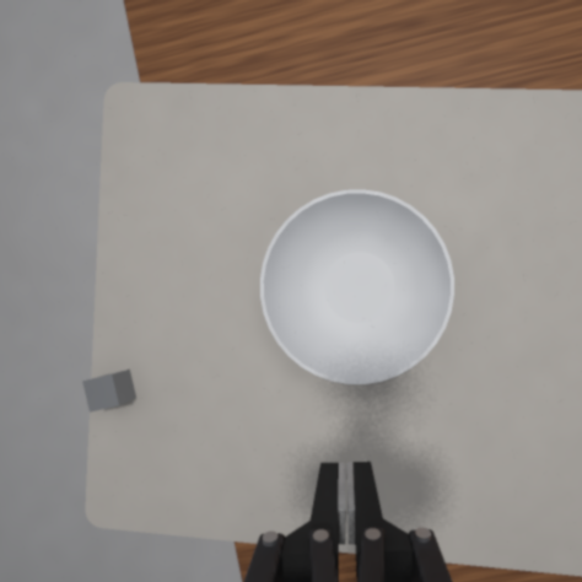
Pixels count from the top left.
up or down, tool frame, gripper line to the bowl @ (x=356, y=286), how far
Up: 1.7 cm
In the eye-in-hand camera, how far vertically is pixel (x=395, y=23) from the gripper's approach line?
Up: 25.8 cm
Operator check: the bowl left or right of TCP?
Right
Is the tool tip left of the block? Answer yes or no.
No
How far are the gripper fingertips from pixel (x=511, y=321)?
29.3 cm
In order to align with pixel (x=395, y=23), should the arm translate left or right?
Right
